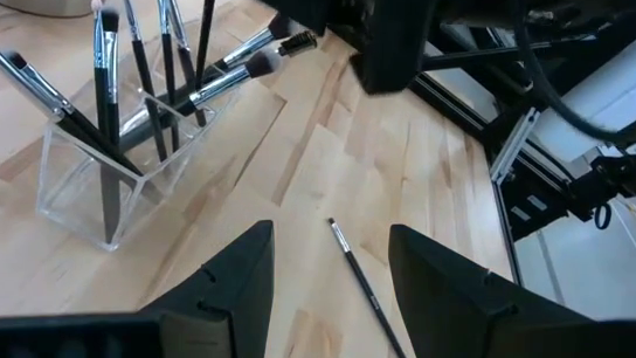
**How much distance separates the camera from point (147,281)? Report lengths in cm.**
Point (147,281) sits about 23.6 cm away.

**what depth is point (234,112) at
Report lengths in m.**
Looks like 0.384 m.

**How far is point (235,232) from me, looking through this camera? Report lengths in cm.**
I'd say 29.8 cm.

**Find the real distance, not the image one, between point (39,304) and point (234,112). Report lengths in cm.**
I'd say 24.0 cm.

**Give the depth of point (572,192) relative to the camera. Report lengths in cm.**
Its depth is about 79.1 cm.

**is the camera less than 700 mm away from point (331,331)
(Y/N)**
Y

